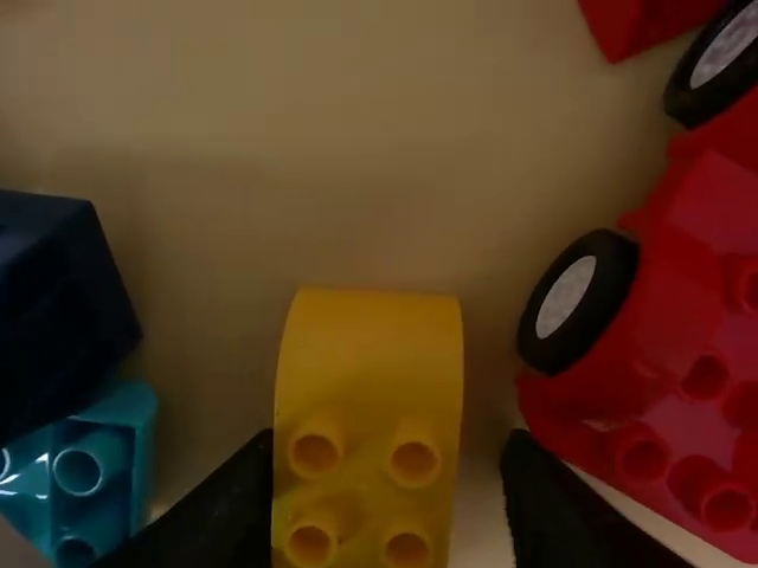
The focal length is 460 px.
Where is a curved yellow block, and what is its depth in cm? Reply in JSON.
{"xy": [370, 368], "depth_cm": 7.7}
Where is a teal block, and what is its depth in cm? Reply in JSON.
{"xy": [101, 463], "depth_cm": 8.0}
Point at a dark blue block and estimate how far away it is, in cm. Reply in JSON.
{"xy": [53, 308], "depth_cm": 7.4}
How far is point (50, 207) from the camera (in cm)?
7.7
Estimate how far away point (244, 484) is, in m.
0.071
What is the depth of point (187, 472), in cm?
10.4
